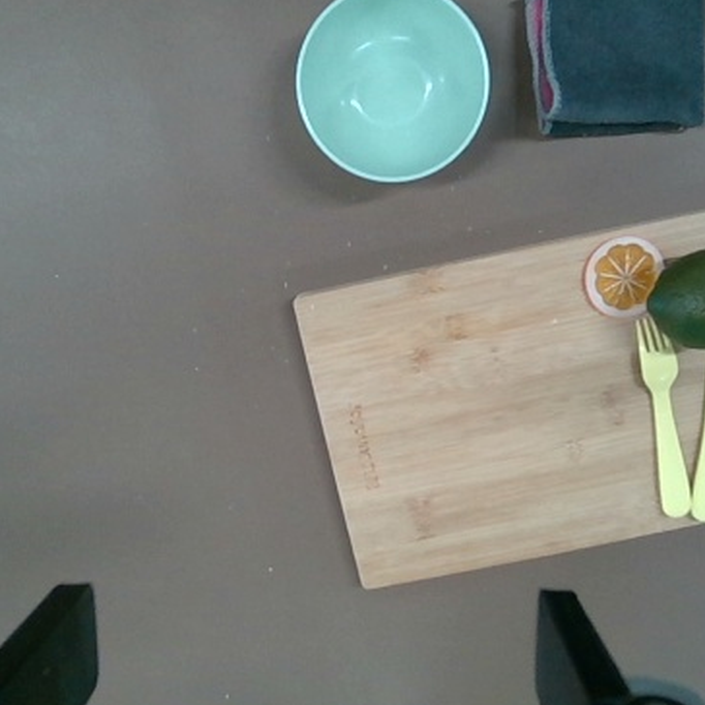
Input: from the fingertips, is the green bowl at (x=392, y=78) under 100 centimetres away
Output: Yes.
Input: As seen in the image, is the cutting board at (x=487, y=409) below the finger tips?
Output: No.
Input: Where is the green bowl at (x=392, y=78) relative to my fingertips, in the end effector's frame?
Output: Measured from the fingertips in the gripper frame, the green bowl at (x=392, y=78) lies 0.027 metres right, 0.191 metres up and 0.363 metres forward.
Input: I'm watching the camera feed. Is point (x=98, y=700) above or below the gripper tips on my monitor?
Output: Point (x=98, y=700) appears below the gripper tips in the image.
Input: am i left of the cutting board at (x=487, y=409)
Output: Yes.
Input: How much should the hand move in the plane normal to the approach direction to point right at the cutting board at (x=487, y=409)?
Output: Move the gripper 0.099 metres right and 0.041 metres down.
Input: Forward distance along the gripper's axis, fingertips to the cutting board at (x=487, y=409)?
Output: It's 0.388 metres.
